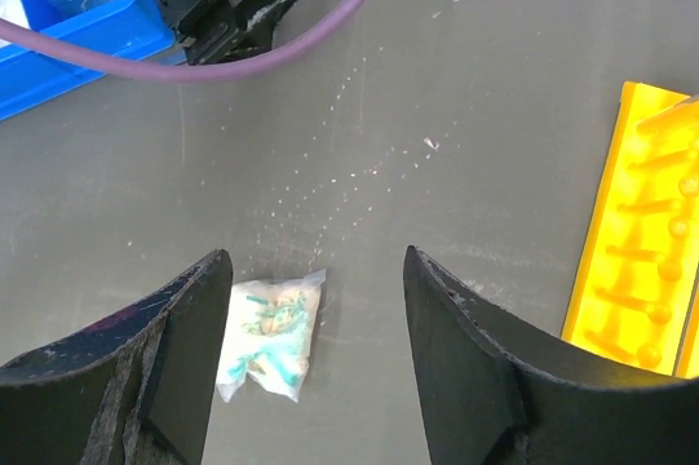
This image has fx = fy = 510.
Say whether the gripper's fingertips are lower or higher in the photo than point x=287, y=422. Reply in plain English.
The gripper's fingertips are higher in the photo.
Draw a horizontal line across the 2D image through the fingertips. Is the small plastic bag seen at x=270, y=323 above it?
No.
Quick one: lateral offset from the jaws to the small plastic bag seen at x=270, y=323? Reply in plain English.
Roughly 0.039 metres left.
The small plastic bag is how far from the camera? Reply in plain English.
It's roughly 0.372 metres from the lens.
